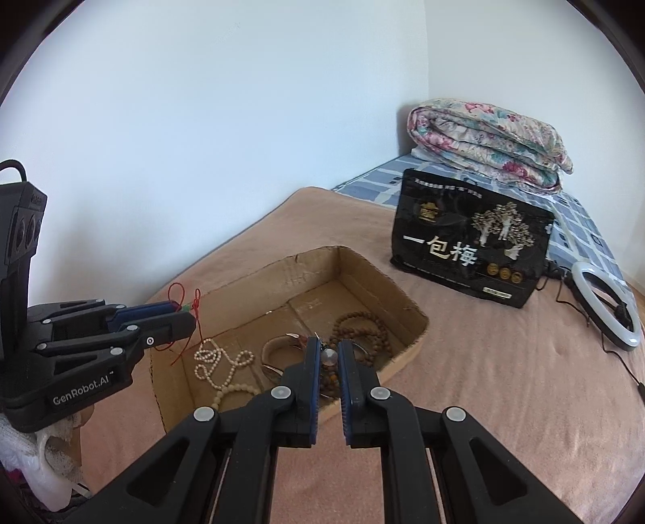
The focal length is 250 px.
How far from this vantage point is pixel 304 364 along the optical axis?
9.6 centimetres

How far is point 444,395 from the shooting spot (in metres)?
0.218

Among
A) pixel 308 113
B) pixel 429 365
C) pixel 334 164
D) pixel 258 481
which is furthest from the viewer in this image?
pixel 334 164

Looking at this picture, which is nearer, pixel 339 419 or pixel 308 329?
pixel 339 419

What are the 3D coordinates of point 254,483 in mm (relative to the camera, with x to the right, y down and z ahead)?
(-16, 48, 42)

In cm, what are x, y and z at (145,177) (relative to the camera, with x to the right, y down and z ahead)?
(-27.6, -15.8, 28.5)

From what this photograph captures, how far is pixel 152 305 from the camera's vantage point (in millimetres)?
143

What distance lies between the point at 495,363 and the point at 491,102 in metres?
1.434

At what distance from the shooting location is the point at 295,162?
54.1cm

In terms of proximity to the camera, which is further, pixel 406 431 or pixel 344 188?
pixel 344 188

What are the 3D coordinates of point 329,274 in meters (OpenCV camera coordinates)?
(0.007, -0.007, 0.339)

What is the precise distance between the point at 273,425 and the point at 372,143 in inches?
35.87

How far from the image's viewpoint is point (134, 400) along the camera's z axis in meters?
0.216

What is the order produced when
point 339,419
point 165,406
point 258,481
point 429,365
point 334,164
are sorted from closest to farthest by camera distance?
point 258,481, point 165,406, point 339,419, point 429,365, point 334,164

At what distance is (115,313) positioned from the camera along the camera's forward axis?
0.121 meters

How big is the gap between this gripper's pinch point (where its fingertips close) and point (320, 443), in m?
0.133

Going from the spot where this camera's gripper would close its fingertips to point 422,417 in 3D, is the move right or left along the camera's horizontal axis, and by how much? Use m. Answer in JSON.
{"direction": "right", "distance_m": 0.032}

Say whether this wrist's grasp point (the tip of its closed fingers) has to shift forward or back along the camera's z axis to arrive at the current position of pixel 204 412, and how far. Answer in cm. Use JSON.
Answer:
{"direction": "back", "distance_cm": 6.4}

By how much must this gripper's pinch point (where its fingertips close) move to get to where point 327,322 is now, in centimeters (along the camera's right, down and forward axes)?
(0.2, 1.5, 16.6)

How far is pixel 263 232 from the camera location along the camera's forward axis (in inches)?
18.40

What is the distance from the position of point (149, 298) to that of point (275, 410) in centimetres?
41.6

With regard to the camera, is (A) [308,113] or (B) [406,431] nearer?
(B) [406,431]

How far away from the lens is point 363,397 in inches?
3.09

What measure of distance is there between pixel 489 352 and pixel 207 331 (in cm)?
34.9

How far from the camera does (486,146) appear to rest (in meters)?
0.739

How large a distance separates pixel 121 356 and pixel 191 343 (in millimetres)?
206

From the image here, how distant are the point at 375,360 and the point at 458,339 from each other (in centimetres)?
11.6
